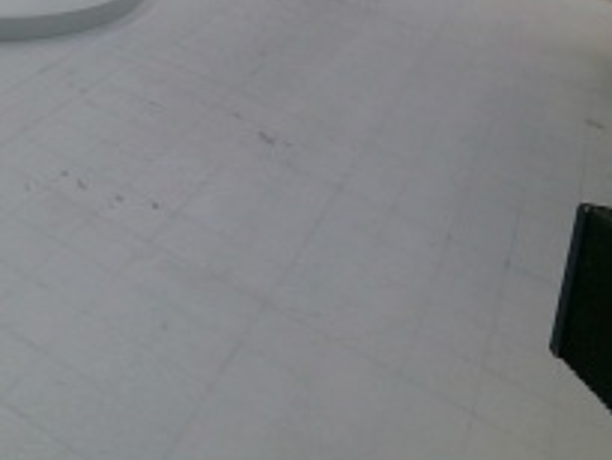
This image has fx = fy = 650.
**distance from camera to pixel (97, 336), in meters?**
Approximately 0.195 meters.

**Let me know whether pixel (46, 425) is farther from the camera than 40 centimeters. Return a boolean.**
False

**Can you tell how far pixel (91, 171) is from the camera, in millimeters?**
Approximately 250 millimeters.

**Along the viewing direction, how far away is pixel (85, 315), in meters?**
Approximately 0.199 meters.

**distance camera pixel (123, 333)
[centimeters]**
Approximately 19.9 centimeters.

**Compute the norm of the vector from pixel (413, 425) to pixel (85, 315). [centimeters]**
Approximately 10.6 centimeters.

